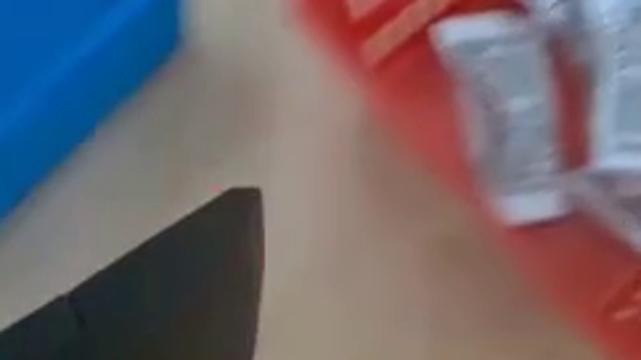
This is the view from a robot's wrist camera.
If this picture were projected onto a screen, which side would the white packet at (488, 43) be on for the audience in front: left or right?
Right

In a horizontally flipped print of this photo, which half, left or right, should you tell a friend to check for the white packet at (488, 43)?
Left

